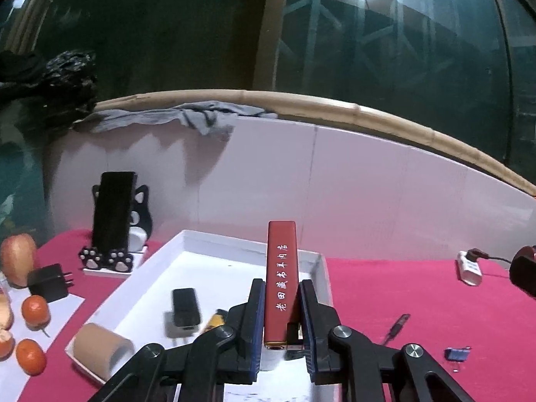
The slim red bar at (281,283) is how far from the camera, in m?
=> 0.115
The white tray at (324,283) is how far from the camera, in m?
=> 0.326
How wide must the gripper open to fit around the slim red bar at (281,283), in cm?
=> 1.6
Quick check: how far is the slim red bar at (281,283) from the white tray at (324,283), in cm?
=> 22.6
